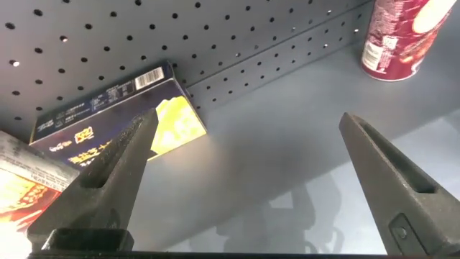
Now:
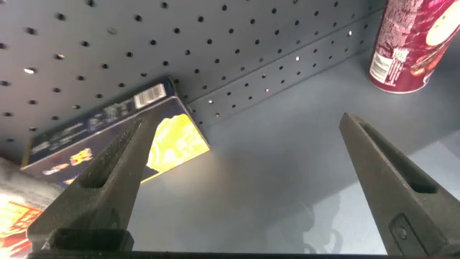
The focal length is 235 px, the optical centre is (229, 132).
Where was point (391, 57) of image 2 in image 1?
[381, 44]
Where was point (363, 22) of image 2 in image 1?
[357, 11]
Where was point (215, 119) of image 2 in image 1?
[213, 104]
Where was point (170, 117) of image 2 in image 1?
[169, 99]
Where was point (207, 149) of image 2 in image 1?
[204, 132]
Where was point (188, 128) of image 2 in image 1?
[186, 110]
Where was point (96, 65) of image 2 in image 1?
[98, 48]
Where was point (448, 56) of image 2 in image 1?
[437, 44]
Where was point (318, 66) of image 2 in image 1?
[312, 55]
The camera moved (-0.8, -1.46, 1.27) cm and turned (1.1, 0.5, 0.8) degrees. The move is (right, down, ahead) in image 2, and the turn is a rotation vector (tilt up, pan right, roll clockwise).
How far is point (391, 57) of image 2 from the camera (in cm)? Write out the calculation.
Match in image 1: (381, 44)
Lens distortion: small
Corrected for the turn = (381, 44) rotated by (-1.1, -0.5, -0.8) degrees = (376, 48)
Parallax in x = 376 − 391 = -15 px
Pixels from centre = 376 − 229 = 147 px
Depth = (focal length × move right − pixels from centre × move ahead) ÷ parallax = (235 × (-0.8) − 147 × 1.27) ÷ (-15) = (-188 − 186.69) ÷ (-15) = -374.69 ÷ (-15) = 25.0 cm
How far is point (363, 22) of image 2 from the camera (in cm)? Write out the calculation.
Match in image 1: (357, 11)
Lens distortion: small
Corrected for the turn = (357, 11) rotated by (-1.1, -0.5, -0.8) degrees = (351, 15)
Parallax in x = 351 − 363 = -12 px
Pixels from centre = 351 − 229 = 122 px
Depth = (focal length × move right − pixels from centre × move ahead) ÷ parallax = (235 × (-0.8) − 122 × 1.27) ÷ (-12) = (-188 − 154.94) ÷ (-12) = -342.94 ÷ (-12) = 28.6 cm
